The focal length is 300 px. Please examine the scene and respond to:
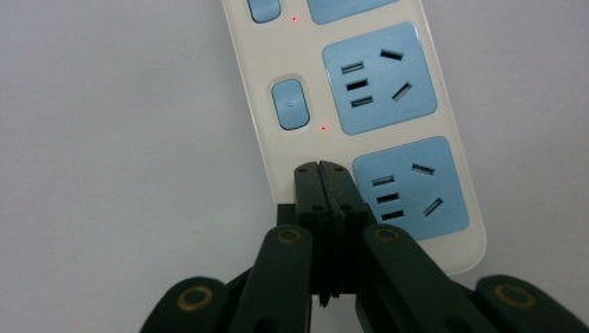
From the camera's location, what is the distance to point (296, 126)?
0.367ft

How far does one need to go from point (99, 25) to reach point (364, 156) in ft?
0.489

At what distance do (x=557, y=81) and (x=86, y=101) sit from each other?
0.220 metres

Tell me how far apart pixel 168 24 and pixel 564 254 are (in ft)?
0.685

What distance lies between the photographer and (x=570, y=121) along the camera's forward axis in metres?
0.127

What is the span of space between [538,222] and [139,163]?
0.608 feet

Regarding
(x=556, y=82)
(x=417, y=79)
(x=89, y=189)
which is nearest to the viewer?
(x=417, y=79)

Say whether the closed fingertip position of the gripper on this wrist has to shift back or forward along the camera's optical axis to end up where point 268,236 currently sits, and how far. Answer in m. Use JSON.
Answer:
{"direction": "back", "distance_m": 0.043}

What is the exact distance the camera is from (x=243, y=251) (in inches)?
5.65

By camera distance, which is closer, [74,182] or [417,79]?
[417,79]

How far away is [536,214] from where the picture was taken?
129mm

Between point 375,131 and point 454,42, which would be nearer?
point 375,131

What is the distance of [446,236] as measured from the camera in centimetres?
10.5

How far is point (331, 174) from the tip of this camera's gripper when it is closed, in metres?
0.017

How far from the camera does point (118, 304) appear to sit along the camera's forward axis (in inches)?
5.94

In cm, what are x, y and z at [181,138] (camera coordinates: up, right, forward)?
(1.4, -5.5, 14.7)

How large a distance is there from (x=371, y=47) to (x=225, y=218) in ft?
0.321

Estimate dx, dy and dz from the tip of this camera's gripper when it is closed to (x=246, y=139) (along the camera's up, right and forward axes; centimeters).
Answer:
(2.0, -3.2, 3.0)

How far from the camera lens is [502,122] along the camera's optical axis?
13.0cm

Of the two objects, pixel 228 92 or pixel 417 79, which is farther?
pixel 228 92

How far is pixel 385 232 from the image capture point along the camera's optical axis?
0.073 meters

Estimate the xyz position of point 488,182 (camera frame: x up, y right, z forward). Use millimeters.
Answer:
(-7, 85, 131)

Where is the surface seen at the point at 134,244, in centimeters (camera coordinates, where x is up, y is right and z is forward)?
(-3.9, -8.0, 15.0)

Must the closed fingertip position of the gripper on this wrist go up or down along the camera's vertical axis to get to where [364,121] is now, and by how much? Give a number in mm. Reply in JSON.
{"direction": "up", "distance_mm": 24}

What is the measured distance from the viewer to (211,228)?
145mm

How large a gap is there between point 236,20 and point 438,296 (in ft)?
0.366

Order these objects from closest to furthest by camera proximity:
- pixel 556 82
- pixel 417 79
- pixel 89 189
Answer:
pixel 417 79 < pixel 556 82 < pixel 89 189
